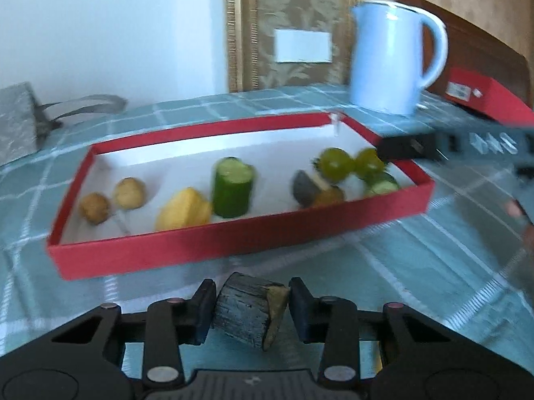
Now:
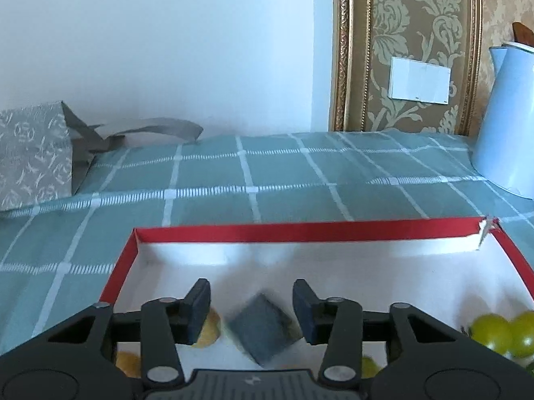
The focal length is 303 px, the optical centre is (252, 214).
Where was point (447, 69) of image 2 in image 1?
[327, 33]
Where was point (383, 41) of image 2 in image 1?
[267, 18]
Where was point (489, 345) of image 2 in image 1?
[333, 163]
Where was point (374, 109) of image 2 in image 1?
[265, 73]
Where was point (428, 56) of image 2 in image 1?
[308, 25]
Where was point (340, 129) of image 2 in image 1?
[236, 91]
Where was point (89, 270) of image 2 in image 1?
[59, 184]
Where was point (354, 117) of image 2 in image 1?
[247, 81]
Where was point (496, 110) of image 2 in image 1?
[359, 53]
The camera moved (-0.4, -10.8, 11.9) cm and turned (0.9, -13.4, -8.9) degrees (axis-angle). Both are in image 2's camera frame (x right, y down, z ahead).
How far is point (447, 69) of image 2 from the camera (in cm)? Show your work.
Same point in image 1: (327, 33)
Lens distortion: too large to triangulate
Depth ~ 51.8 cm
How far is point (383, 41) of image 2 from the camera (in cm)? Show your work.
Same point in image 1: (267, 18)
Lens distortion: too large to triangulate
Depth ~ 48.0 cm
